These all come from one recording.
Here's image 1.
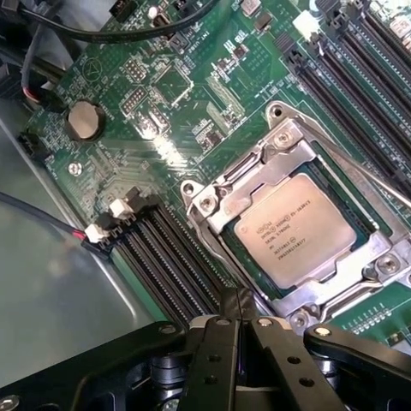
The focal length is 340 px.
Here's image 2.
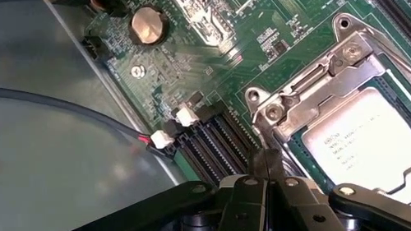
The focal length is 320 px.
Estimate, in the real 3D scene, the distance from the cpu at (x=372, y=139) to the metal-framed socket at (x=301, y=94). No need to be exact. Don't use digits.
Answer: four centimetres
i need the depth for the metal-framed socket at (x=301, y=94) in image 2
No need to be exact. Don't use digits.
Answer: fifteen centimetres
